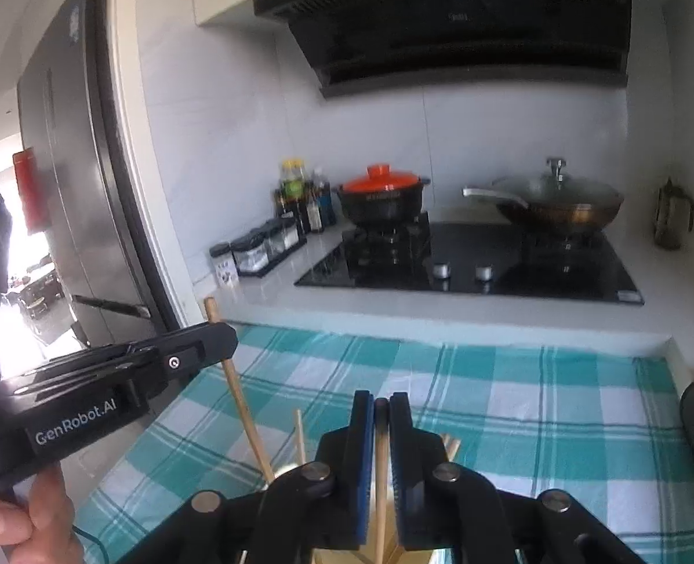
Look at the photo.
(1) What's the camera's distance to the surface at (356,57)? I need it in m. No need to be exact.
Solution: About 0.84 metres
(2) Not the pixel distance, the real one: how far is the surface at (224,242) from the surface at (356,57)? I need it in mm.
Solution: About 624 millimetres
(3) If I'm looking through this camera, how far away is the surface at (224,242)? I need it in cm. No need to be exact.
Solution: About 93 centimetres
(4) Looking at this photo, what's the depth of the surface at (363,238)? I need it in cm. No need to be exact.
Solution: About 88 centimetres
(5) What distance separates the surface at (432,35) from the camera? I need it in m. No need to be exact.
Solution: About 0.73 metres
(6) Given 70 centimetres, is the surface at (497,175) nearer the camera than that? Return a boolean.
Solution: False
